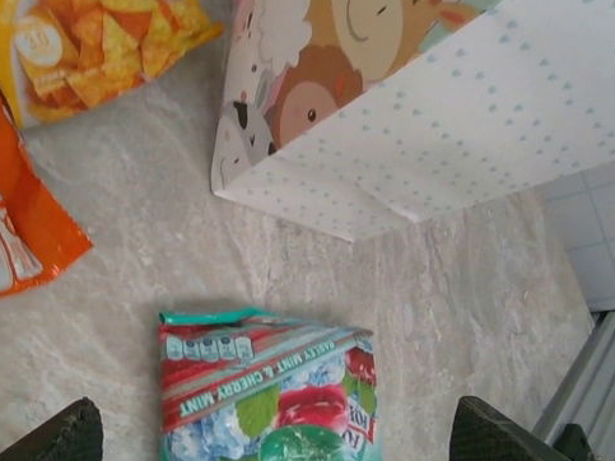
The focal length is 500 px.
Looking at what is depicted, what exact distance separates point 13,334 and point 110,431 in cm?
5.8

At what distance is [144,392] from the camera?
0.721 feet

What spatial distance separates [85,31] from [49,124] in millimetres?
47

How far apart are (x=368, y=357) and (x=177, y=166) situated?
146 mm

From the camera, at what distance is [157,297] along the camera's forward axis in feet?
0.776

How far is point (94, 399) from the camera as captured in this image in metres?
0.205

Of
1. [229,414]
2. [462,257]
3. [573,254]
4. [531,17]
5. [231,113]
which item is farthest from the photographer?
[573,254]

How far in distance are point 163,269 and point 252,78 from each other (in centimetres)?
10.3

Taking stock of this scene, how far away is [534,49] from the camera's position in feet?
0.548

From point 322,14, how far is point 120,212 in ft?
0.418

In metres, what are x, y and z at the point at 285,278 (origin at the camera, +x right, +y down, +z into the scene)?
(-0.013, 0.028, 0.294)

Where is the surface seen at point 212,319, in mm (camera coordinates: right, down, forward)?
(-46, 43, 238)

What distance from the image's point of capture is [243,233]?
282mm

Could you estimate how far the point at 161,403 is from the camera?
0.734 feet

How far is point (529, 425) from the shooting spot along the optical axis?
43.1cm

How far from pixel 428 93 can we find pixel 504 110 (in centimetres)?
3.1

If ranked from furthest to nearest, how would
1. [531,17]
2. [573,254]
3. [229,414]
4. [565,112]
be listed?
1. [573,254]
2. [229,414]
3. [565,112]
4. [531,17]

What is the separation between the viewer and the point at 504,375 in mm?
425

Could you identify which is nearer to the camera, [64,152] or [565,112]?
[565,112]

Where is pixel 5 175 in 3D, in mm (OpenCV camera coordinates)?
(-122, -23, 193)

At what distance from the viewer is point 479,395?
1.288ft

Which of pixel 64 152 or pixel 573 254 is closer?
pixel 64 152

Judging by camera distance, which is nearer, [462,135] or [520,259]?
[462,135]
